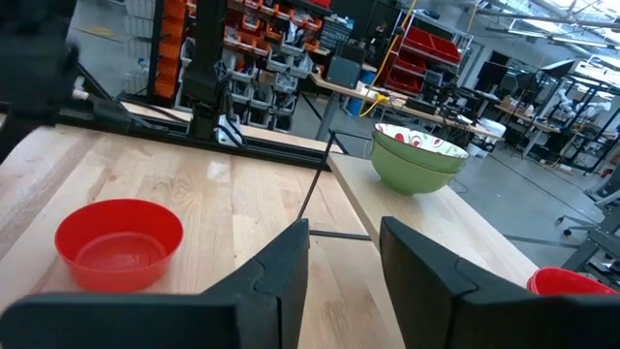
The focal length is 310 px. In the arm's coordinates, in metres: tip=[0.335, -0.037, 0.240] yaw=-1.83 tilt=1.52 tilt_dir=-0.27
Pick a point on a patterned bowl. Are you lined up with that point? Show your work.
Patterned bowl: pixel (418, 151)
Going straight down, the gripper lands: below the picture
Error right in the picture: about 0.111 m
Error up in the picture: about 0.219 m
Picture right, in the arm's axes = (cos(yaw), sin(yaw)) = (cos(-1.83), sin(-1.83)) = (-0.256, -0.967)
Picture up, in the arm's axes = (-sin(yaw), cos(yaw)) = (0.967, -0.256)
Move = error right * picture right + error up * picture up = 0.111 * (-0.256, -0.967) + 0.219 * (0.967, -0.256) = (0.183, -0.163) m
New position = tip + move = (0.335, -0.037) + (0.183, -0.163) = (0.518, -0.200) m
Distance to move = sqrt(0.183^2 + (-0.163)^2) = 0.245 m
Lined up (within 0.02 m)? 0.245 >= 0.02, so no
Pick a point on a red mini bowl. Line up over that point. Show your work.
Red mini bowl: pixel (119, 237)
Going straight down, the gripper lands: below the picture
Error right in the picture: about -0.192 m
Error up in the picture: about 0.223 m
Picture right, in the arm's axes = (cos(yaw), sin(yaw)) = (cos(-1.83), sin(-1.83)) = (-0.256, -0.967)
Picture up, in the arm's axes = (-sin(yaw), cos(yaw)) = (0.967, -0.256)
Move = error right * picture right + error up * picture up = -0.192 * (-0.256, -0.967) + 0.223 * (0.967, -0.256) = (0.265, 0.129) m
New position = tip + move = (0.335, -0.037) + (0.265, 0.129) = (0.600, 0.092) m
Distance to move = sqrt(0.265^2 + 0.129^2) = 0.295 m
Lined up before the move (within 0.02 m)? 0.295 >= 0.02, so no
